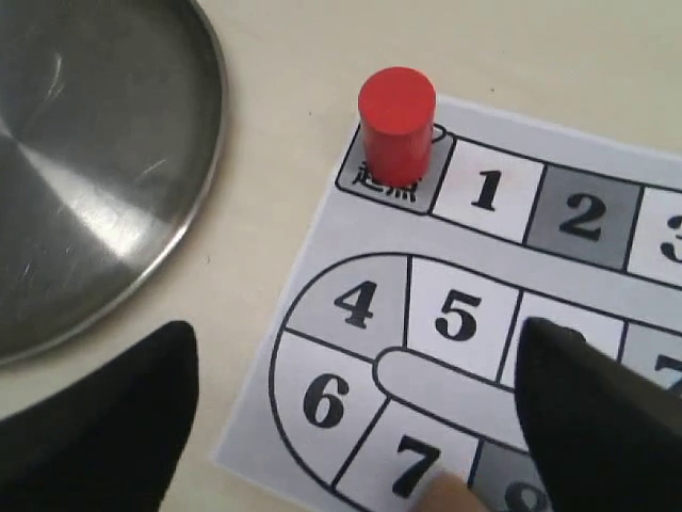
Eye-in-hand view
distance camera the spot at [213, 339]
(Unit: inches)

10.1 inches

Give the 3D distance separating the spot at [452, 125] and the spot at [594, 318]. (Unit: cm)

11.9 centimeters

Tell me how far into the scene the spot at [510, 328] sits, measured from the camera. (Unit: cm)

24.3 centimeters

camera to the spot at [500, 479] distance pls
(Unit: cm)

22.3 centimeters

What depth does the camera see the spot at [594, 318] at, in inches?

9.5 inches

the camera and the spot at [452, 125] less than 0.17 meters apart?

Nope

